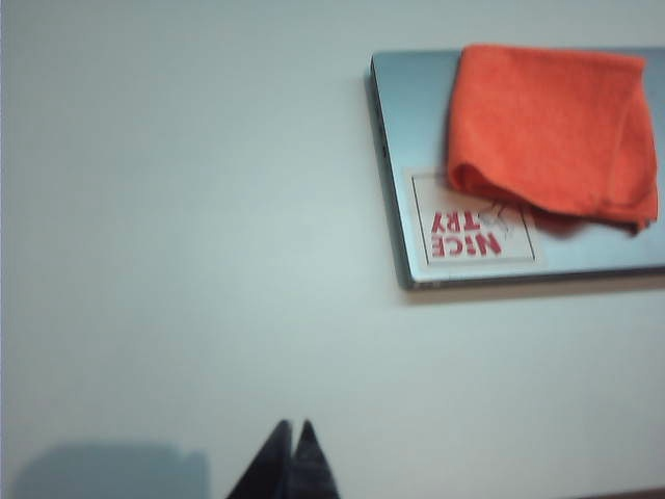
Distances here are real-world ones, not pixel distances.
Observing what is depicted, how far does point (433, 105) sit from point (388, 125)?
0.046 meters

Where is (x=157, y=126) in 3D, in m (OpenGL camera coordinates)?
(-0.153, 0.104, -0.395)

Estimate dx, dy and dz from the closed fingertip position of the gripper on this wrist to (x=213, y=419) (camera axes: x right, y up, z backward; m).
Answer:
(-0.069, -0.065, -0.193)

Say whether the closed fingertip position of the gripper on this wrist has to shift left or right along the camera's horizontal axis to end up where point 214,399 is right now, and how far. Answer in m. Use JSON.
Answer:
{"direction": "left", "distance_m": 0.069}

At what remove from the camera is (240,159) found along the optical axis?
384 millimetres

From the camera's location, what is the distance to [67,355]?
0.302 m

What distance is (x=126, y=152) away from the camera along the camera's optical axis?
1.247 feet

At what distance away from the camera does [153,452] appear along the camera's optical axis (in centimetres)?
27.8

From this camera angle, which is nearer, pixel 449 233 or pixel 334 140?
pixel 449 233

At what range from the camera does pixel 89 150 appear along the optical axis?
0.379 metres

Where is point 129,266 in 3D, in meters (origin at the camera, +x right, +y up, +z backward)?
(-0.149, -0.011, -0.333)

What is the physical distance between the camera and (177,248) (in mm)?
342

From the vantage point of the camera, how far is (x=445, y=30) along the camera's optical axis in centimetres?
47.7

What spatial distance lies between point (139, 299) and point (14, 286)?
8.5cm

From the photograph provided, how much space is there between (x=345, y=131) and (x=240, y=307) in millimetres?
179

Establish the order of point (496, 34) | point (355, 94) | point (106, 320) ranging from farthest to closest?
1. point (496, 34)
2. point (355, 94)
3. point (106, 320)

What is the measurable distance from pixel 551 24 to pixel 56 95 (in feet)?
1.575

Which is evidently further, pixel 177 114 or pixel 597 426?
pixel 177 114

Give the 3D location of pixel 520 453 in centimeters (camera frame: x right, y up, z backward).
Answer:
(10.9, -12.4, -28.9)

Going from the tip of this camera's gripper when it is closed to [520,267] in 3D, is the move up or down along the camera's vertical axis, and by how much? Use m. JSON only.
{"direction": "up", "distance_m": 0.026}

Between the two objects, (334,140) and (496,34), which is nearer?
(334,140)

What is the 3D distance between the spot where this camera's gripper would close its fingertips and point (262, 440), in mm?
208

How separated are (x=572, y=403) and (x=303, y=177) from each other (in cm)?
24.9

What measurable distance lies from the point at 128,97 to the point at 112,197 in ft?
0.341

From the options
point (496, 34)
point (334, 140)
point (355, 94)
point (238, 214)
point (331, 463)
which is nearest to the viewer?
point (331, 463)

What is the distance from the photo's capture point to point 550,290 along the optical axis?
34.3 centimetres

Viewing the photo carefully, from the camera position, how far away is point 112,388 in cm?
29.4
